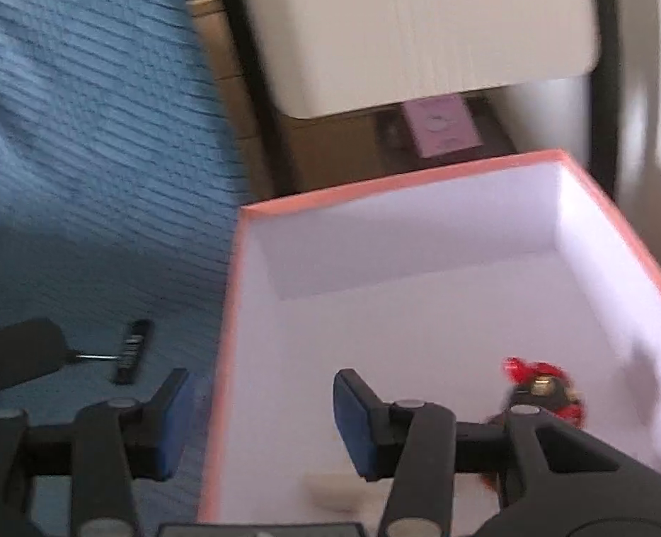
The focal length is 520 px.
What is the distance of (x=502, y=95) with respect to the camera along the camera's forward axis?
127.1 centimetres

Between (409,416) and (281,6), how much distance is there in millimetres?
380

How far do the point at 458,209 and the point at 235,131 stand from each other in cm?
22.6

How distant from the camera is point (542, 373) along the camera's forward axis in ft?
1.06

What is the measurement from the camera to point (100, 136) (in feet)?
1.45

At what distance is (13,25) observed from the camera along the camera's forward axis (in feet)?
1.23

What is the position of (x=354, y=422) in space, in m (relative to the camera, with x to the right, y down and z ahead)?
(0.005, 0.032, 0.105)

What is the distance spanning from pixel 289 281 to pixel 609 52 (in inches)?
15.21

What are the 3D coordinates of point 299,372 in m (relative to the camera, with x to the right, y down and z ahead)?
(-0.027, 0.094, 0.468)

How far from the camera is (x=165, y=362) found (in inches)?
20.07

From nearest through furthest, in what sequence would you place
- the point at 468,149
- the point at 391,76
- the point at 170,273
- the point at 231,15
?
the point at 231,15, the point at 391,76, the point at 170,273, the point at 468,149

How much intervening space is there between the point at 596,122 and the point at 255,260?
0.36 meters

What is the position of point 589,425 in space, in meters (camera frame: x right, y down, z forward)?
(0.209, 0.124, 0.368)

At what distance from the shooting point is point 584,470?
0.07 meters

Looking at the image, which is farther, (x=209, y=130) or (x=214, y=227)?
(x=214, y=227)

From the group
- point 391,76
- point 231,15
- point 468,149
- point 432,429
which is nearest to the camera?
point 432,429

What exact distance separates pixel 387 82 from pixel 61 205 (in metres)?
0.34

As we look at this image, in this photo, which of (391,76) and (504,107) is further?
(504,107)

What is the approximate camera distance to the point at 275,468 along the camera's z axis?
0.39 meters

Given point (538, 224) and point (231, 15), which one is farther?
point (538, 224)

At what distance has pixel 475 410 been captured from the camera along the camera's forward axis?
406 millimetres

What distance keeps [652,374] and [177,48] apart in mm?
456

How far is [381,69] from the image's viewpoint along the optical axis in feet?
1.39
